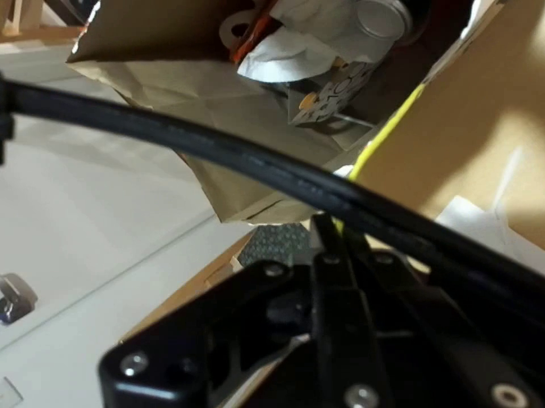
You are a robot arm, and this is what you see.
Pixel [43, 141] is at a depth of one hundred fifty-four centimetres.
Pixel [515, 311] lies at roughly eleven centimetres from the camera.
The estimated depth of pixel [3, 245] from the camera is one hundred twenty-one centimetres.
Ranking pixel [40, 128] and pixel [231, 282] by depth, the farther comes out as pixel [40, 128].
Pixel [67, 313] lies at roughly one hundred nine centimetres from the camera.
